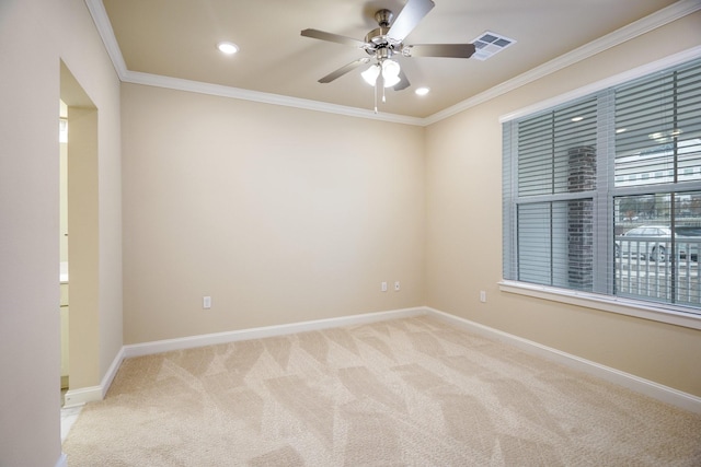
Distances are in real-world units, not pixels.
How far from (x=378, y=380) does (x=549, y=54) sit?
10.5 feet

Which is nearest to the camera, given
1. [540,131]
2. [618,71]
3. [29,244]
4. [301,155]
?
[29,244]

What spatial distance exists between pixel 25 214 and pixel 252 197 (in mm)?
2469

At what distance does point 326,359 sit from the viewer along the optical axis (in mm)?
3283

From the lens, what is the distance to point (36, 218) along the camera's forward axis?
152 centimetres

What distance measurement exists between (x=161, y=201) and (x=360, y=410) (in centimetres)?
277

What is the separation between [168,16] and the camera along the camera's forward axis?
244cm

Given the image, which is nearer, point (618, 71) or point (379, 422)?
point (379, 422)

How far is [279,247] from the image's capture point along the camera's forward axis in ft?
13.2

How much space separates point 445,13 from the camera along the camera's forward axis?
7.96ft

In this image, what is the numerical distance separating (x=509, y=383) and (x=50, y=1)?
380cm

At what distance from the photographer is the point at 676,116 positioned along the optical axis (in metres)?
2.45

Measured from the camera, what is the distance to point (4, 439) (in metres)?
1.24

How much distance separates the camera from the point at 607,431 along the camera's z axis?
2.11 meters

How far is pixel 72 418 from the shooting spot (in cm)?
229

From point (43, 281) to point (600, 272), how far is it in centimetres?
382

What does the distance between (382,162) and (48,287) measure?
3.73 metres

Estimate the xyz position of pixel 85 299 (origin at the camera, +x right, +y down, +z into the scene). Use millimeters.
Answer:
(-1919, 477, 2467)

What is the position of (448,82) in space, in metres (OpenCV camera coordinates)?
(1.04, -1.60, 3.59)

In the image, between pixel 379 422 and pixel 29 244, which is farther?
pixel 379 422

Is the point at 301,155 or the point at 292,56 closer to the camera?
the point at 292,56

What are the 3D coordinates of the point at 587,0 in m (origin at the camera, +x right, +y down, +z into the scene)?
(1.60, -1.57, 2.29)

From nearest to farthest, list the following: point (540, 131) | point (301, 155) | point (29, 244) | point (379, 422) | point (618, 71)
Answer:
point (29, 244) → point (379, 422) → point (618, 71) → point (540, 131) → point (301, 155)
